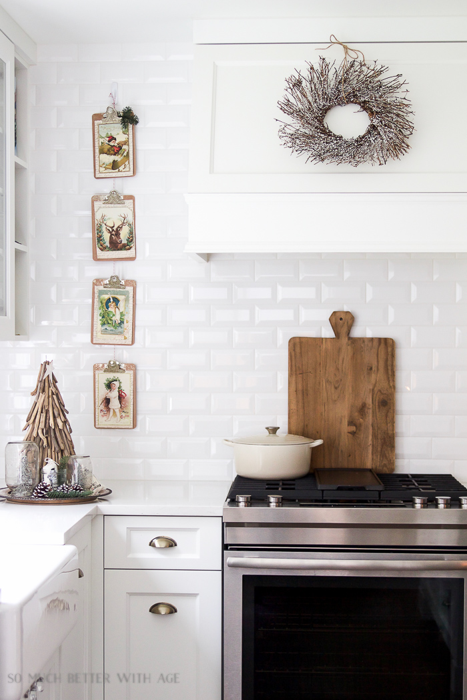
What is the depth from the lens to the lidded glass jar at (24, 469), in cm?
195.3
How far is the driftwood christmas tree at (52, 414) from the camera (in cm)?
202.1
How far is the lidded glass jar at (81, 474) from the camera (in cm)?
195.4
